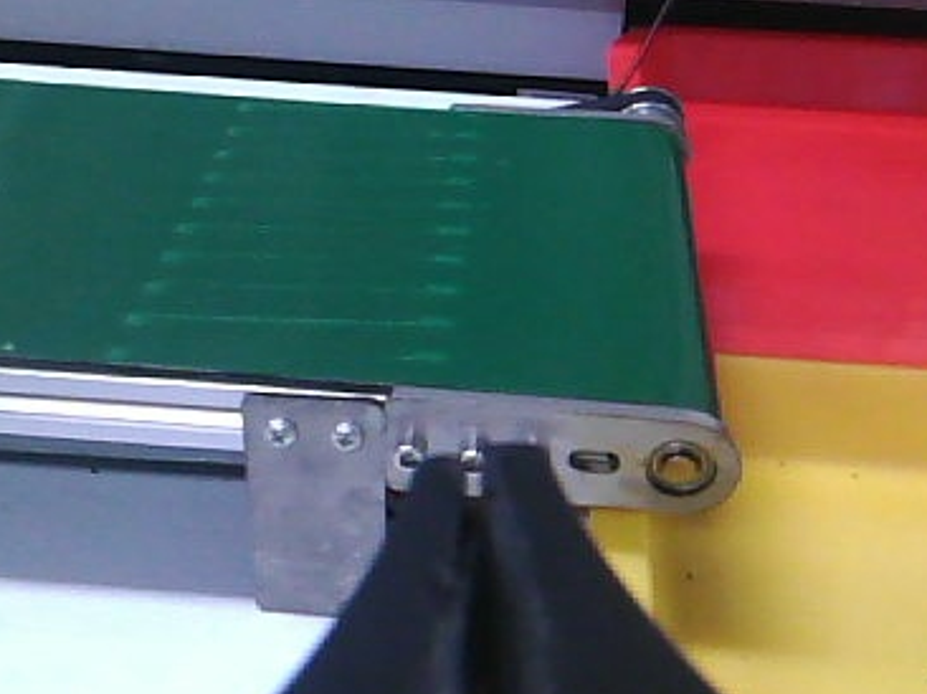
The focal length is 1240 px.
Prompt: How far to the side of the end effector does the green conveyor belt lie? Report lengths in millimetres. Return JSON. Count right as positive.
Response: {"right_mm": 5}

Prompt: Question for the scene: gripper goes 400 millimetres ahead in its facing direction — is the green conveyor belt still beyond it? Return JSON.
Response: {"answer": false}

